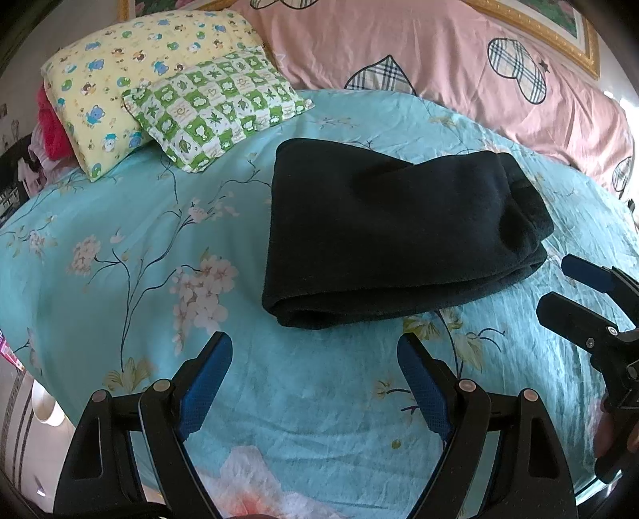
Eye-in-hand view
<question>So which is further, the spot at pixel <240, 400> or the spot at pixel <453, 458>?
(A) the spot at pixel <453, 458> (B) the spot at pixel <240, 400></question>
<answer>B</answer>
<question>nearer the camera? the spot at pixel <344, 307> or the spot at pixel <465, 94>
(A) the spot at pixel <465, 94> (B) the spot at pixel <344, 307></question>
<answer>B</answer>
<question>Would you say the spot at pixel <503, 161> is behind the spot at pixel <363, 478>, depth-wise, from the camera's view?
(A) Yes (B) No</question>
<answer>A</answer>
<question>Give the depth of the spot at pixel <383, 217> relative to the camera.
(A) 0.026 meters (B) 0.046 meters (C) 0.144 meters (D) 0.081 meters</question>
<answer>C</answer>
